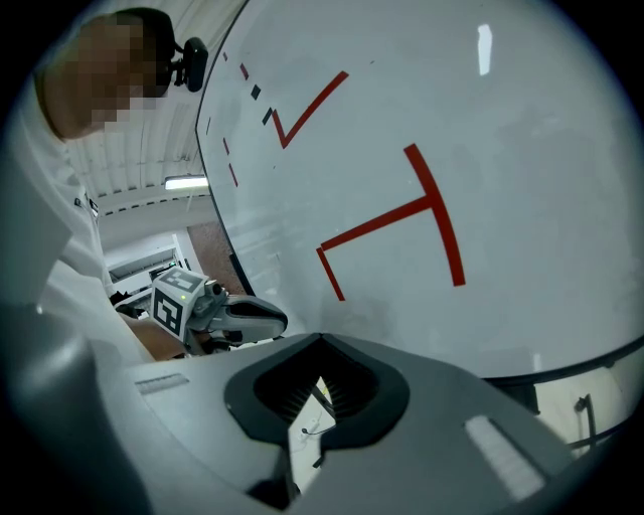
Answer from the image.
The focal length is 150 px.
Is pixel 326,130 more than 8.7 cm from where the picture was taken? yes
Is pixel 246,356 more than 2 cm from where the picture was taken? yes
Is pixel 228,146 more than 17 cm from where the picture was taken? yes
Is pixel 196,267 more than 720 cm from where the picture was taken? no
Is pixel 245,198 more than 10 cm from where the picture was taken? yes
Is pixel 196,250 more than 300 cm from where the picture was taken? yes
